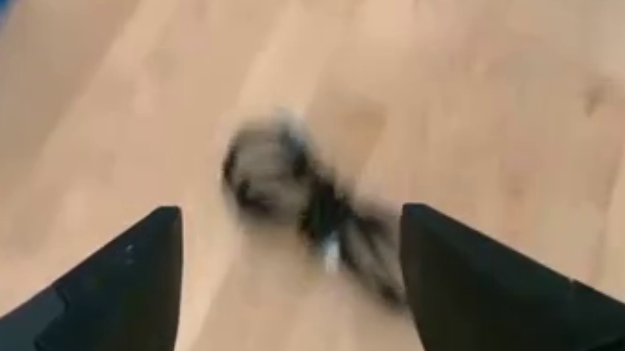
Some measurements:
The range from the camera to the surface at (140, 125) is 37.6 centimetres.
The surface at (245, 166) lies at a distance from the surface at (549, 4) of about 23.6 centimetres.
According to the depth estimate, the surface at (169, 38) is 39.7 centimetres from the camera.
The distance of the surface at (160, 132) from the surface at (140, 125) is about 1.5 centimetres.
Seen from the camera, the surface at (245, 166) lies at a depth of 36.3 centimetres.
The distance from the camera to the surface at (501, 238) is 36.7 centimetres.
